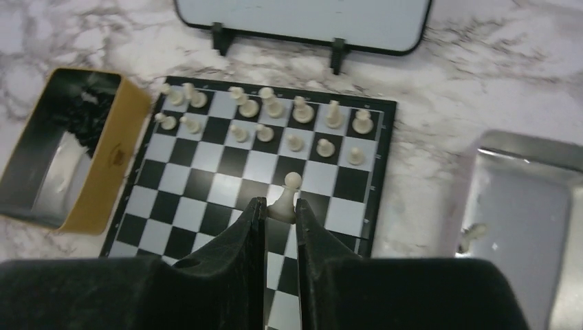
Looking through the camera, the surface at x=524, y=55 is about 30.5 cm away.
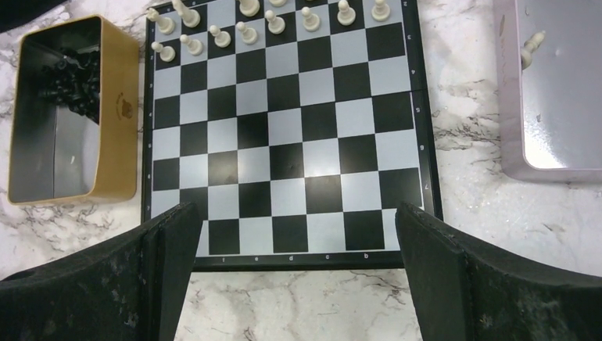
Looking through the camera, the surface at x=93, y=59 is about 39.6 cm away.
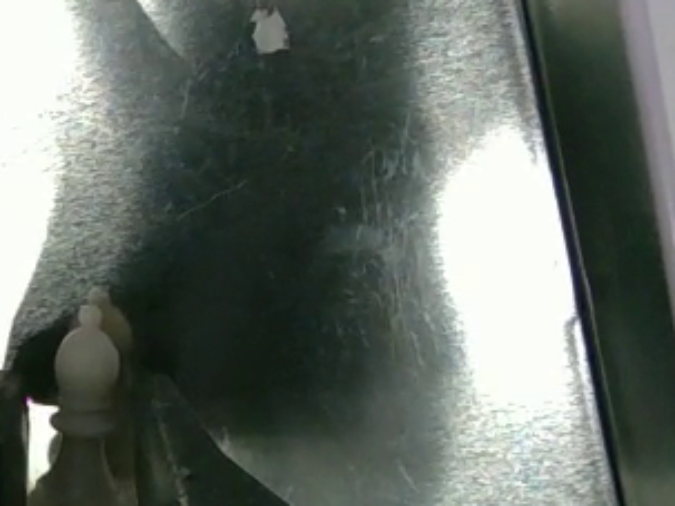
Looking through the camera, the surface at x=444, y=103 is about 13.4 cm away.
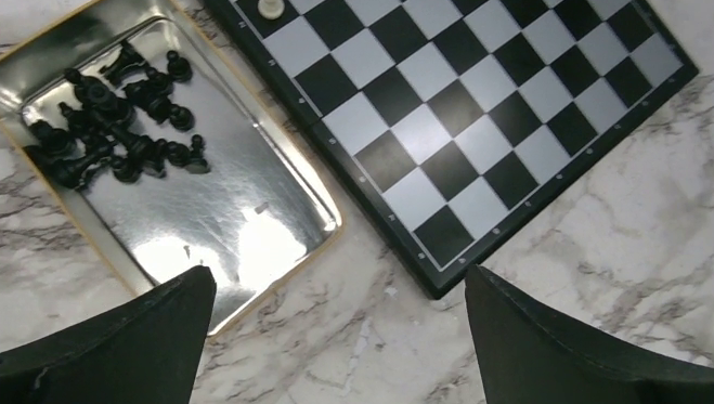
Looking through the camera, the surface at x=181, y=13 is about 27.5 cm away.
